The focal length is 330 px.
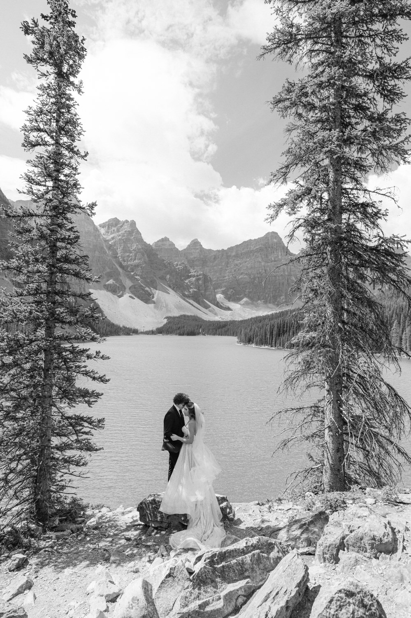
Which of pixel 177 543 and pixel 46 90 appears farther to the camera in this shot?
pixel 46 90

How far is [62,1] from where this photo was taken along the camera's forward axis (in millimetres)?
11070

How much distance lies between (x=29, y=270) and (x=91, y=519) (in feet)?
25.5

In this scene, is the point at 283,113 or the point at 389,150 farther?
the point at 283,113

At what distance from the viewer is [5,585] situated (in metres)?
6.42

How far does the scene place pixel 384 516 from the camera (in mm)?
7480

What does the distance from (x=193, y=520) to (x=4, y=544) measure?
16.2 feet

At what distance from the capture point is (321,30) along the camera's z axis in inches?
389

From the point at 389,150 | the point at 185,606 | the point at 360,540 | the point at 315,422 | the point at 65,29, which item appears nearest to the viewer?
the point at 185,606

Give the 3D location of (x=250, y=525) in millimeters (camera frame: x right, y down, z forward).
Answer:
(1138, 5427, 8242)

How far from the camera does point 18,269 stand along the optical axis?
1007cm

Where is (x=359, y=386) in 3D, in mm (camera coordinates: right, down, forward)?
(4789, 2407, 10172)

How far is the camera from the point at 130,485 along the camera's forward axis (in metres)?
16.5

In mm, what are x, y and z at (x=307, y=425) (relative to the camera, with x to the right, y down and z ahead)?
(4143, 4755, 13359)

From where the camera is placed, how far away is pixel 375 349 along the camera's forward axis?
9875mm

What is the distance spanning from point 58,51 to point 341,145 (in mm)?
9683

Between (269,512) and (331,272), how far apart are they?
23.4 feet

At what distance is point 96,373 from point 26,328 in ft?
8.79

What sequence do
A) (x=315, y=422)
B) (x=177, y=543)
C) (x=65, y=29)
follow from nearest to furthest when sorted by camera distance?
(x=177, y=543) < (x=65, y=29) < (x=315, y=422)

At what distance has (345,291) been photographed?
32.0 ft

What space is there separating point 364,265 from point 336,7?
6930 mm

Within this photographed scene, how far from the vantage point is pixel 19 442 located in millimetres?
9648

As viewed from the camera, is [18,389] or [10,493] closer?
[18,389]
